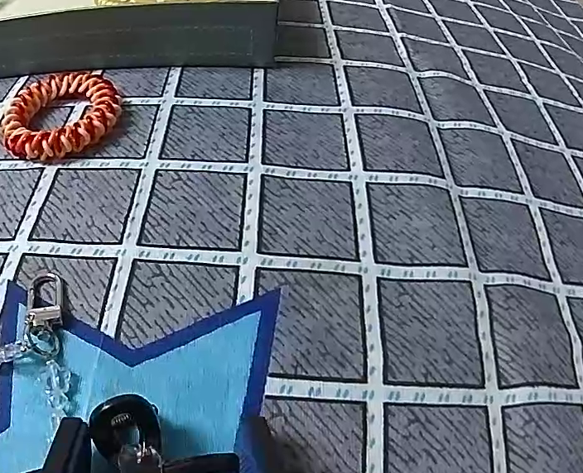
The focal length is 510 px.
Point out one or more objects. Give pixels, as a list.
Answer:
- black hair tie [122,417]

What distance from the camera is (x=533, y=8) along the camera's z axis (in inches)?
14.62

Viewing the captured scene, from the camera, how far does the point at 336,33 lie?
0.27m

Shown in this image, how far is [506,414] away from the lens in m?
0.14

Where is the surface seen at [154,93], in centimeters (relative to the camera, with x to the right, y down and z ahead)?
(-5.9, -6.6, 21.8)

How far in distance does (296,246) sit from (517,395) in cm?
8.6

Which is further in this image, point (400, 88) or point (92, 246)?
point (400, 88)

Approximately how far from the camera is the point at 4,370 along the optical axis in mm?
126

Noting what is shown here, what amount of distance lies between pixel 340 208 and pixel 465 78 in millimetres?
135

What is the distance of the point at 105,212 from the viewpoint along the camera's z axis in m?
0.17

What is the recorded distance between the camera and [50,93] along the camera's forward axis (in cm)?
20.3

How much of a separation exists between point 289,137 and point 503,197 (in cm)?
9.1

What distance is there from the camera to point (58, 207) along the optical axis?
16.8 cm

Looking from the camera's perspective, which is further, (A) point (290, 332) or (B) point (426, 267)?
(B) point (426, 267)

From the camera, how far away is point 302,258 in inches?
6.51

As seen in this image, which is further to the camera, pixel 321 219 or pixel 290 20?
pixel 290 20

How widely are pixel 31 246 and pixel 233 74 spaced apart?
0.13 meters

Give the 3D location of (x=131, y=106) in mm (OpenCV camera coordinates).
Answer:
(-67, -58, 210)
